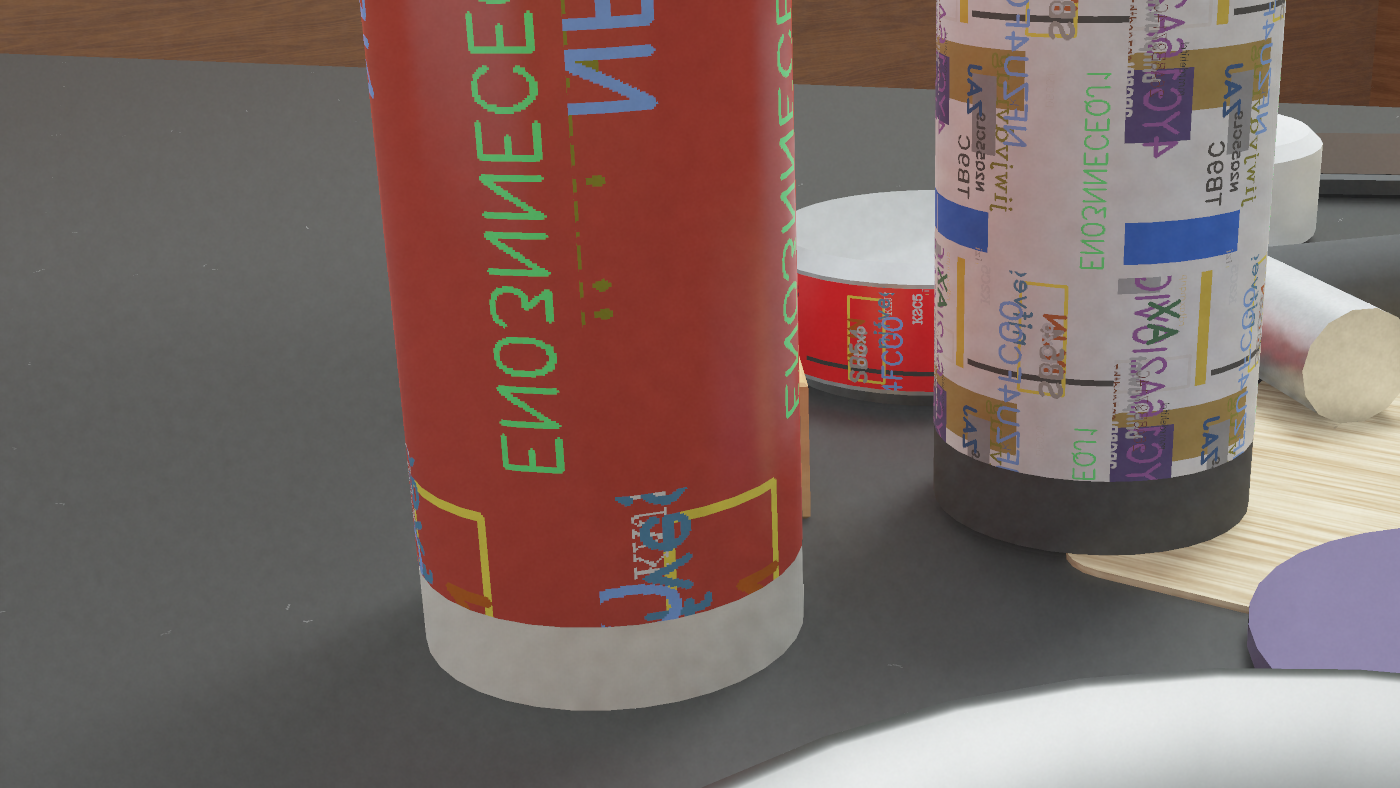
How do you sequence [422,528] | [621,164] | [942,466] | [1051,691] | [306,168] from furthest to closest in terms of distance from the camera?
[306,168] > [942,466] > [422,528] > [621,164] > [1051,691]

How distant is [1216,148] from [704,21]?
10.4cm

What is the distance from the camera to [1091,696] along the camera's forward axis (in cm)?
22.5

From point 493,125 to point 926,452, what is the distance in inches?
6.38

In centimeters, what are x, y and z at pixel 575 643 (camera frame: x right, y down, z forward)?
(-2.0, 4.0, 27.1)

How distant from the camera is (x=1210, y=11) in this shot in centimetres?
28.8

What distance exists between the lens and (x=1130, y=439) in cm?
31.1

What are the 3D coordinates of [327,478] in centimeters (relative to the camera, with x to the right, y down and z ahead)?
(-8.2, 1.9, 37.6)

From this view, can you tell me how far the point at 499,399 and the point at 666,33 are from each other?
0.200 ft

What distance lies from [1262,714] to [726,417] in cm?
9.0

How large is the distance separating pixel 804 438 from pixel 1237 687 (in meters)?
0.127

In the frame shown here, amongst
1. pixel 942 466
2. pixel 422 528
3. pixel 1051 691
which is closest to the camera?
pixel 1051 691

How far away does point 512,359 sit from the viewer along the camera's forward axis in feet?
0.843

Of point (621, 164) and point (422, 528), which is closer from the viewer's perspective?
point (621, 164)

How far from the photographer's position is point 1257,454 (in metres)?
0.364

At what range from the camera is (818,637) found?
0.296 m

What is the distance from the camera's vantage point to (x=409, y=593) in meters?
0.319

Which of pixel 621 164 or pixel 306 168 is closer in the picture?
pixel 621 164

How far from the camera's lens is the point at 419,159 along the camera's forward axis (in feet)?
0.835

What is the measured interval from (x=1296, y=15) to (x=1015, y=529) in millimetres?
4040

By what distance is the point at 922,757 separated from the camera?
0.709ft

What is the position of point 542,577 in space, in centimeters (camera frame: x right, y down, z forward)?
(-2.5, 2.9, 26.8)

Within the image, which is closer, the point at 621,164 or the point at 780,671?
the point at 621,164
